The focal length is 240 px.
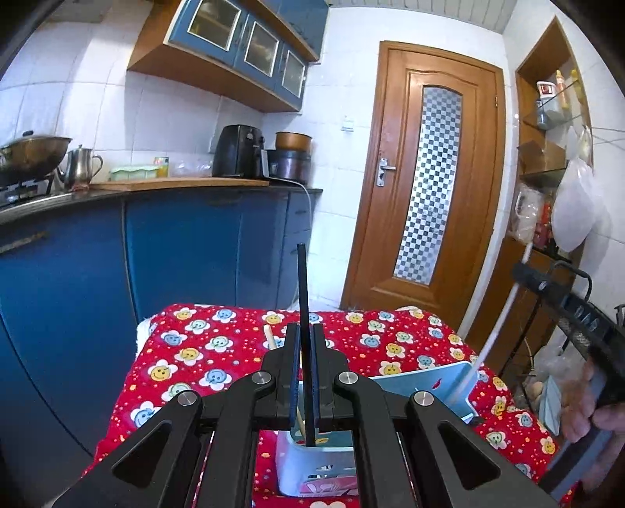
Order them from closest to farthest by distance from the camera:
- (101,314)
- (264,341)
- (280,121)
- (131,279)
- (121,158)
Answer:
(264,341)
(101,314)
(131,279)
(121,158)
(280,121)

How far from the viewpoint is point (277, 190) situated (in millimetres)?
1049

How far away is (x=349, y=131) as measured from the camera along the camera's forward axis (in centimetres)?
134.0

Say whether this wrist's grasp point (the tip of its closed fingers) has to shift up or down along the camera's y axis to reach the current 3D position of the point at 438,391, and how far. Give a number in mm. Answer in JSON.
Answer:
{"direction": "down", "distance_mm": 95}

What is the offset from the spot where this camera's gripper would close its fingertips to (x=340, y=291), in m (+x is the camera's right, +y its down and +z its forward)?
(0.234, 0.129, 1.540)

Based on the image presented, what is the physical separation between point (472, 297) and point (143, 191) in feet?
5.713

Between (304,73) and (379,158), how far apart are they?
0.807 m

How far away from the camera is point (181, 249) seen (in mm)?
642

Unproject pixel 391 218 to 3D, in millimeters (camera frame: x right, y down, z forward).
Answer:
(520, -302, 1400)

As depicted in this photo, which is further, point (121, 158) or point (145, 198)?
point (121, 158)

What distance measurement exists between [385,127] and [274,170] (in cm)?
73.8

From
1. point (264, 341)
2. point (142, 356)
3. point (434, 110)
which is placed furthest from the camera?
point (434, 110)

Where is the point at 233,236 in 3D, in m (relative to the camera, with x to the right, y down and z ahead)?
(-0.274, -0.117, 0.865)

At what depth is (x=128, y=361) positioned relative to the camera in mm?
513

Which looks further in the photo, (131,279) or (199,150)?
(199,150)

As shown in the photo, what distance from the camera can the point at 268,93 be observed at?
3.497ft

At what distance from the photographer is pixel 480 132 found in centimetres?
101.0

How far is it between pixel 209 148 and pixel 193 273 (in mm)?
858

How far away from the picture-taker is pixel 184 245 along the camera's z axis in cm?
65.1

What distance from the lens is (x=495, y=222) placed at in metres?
1.128

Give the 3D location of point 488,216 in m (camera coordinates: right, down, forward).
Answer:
(1.102, -0.313, 1.141)

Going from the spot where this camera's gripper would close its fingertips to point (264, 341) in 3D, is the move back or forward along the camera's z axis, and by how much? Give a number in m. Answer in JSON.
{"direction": "forward", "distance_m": 0.229}

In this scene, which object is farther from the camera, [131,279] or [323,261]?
[323,261]

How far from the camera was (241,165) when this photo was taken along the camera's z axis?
1.039 meters

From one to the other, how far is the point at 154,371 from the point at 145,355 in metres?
0.041

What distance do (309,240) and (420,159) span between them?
0.896 metres

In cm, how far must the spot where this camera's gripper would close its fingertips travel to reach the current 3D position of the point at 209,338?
26.9
